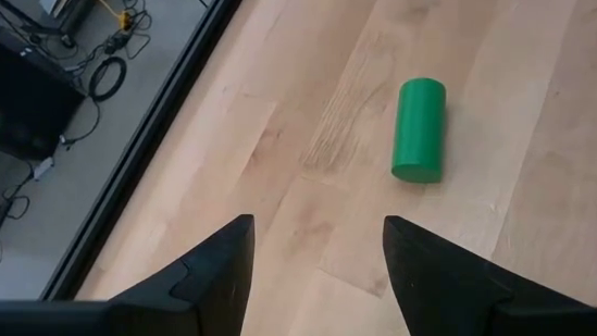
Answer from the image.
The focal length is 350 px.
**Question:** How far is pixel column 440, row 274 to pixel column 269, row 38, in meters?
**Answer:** Looks like 0.317 meters.

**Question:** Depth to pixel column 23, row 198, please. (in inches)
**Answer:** Around 80.2 inches.

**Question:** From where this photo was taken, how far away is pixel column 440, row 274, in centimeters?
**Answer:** I'd estimate 7.3 centimeters.

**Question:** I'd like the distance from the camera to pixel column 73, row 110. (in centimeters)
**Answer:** Approximately 214.1 centimeters.

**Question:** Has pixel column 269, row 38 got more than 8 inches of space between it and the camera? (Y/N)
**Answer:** Y.

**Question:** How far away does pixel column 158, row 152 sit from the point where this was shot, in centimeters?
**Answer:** Somewhere near 34.9 centimeters.

